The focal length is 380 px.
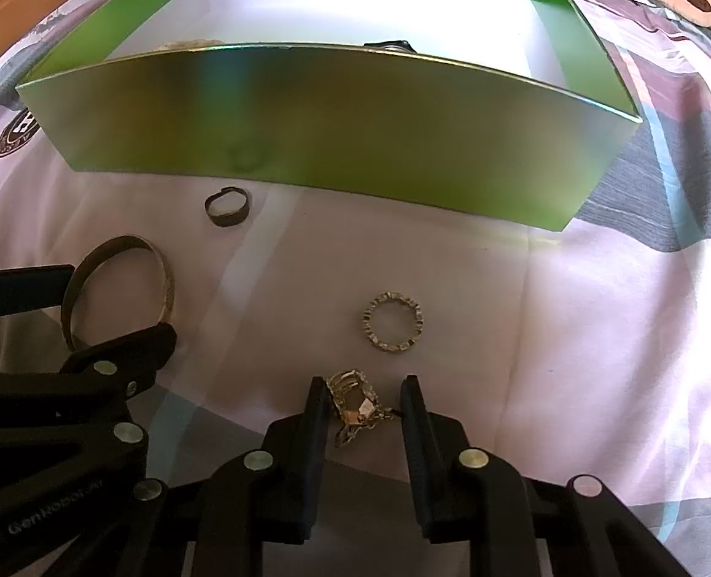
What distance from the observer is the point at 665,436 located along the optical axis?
0.358ft

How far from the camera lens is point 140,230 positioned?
0.155 m

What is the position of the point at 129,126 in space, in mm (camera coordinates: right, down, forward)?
(-103, -73, 138)

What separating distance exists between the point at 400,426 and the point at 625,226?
0.150 meters

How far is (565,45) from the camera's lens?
0.147m

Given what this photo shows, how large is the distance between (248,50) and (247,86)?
0.016 m

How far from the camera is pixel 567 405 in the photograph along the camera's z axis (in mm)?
121

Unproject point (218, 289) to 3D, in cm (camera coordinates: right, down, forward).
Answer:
(-5.4, 0.0, 14.3)

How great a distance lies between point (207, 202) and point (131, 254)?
0.043m

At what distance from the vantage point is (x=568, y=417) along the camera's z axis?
0.392ft

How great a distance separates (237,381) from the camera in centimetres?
12.8

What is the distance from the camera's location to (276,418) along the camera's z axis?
0.122 m

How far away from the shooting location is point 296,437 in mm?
88

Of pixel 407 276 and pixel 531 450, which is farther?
pixel 407 276

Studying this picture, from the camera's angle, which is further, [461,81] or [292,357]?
[292,357]

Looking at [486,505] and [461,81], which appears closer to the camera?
[486,505]

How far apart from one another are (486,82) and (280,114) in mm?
72

